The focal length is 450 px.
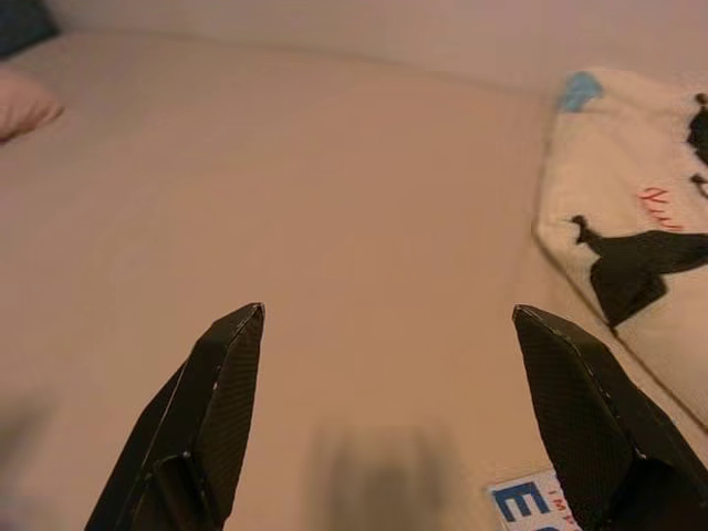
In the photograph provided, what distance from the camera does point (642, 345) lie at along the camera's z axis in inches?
15.57

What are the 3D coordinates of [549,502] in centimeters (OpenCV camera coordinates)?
(13.7, 16.9, 31.8)

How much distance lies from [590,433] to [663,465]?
0.014m

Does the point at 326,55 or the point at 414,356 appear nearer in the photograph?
the point at 414,356

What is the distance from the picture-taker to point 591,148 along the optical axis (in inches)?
21.78

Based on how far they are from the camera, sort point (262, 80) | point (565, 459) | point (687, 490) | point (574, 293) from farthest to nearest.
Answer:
point (262, 80) > point (574, 293) > point (565, 459) > point (687, 490)

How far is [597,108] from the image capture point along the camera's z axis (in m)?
0.620

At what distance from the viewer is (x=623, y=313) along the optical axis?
40.3 cm

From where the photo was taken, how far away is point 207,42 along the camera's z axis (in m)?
0.936

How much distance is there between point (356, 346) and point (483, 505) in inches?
6.04

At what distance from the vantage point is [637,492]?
69 millimetres

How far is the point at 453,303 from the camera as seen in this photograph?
43.6 cm

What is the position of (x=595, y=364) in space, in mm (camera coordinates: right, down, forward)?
(44, 19, 82)

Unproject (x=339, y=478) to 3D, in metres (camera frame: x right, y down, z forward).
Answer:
(-0.011, 0.156, 0.326)

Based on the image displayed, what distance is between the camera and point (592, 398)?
77mm

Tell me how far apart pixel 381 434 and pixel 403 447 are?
19 millimetres

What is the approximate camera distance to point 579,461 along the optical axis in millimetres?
82

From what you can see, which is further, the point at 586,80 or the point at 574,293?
the point at 586,80

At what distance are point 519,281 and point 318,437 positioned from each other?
252 mm

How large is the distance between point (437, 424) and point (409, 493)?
5.7 cm

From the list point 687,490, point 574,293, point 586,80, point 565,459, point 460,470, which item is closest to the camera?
point 687,490

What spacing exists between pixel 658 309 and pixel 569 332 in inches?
14.23

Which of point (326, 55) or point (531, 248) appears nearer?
point (531, 248)
